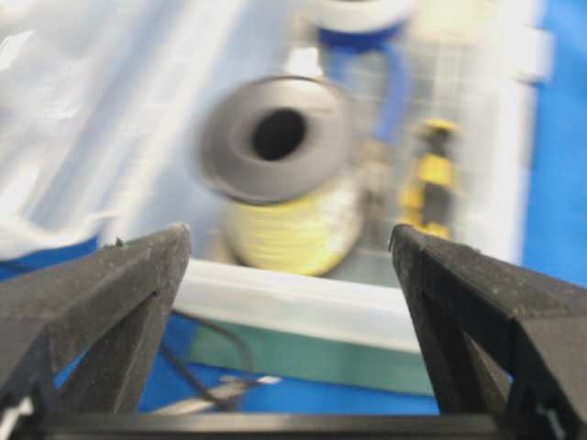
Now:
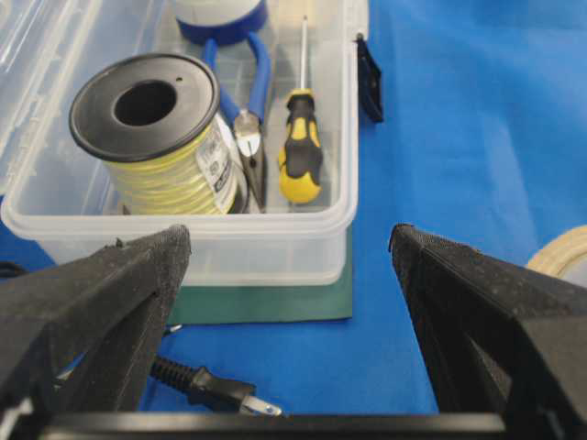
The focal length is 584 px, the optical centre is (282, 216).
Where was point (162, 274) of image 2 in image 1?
on the gripper
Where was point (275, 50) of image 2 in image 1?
[412, 67]
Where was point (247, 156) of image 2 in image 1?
[370, 191]
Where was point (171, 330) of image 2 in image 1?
[268, 378]
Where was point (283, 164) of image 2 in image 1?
[415, 210]
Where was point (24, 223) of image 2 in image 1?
hidden
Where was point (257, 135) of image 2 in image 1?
[384, 167]
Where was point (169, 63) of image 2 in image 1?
[303, 88]
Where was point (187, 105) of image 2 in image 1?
[320, 143]
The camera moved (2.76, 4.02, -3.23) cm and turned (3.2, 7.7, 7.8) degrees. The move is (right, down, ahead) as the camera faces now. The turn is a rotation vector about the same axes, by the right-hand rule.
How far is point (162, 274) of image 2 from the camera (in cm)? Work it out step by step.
Match in image 1: it moves with the camera, so can't triangulate
Depth by eye: about 14.3 cm
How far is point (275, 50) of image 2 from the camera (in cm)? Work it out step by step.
Match in image 1: (412, 67)
Lens distortion: small
Corrected for the turn = (412, 67) rotated by (-3.2, -7.7, -7.8) degrees = (312, 93)
Disparity in y = 93 - 50 = 43 px
Pixels from centre = 93 - 216 = -123 px
Depth = (focal length * move down - pixels from centre * move ahead) / disparity = (584 * 4.02 - (-123) * (-3.23)) / 43 = (2347.68 - 397.29) / 43 = 1950.39 / 43 = 45.4 cm
